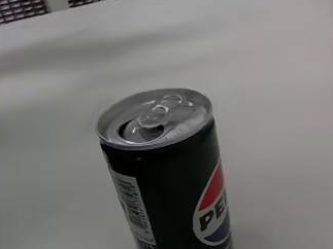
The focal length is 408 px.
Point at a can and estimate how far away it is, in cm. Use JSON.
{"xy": [169, 195], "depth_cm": 17.4}
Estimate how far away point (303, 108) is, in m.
0.376
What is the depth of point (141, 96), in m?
0.199
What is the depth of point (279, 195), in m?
0.281
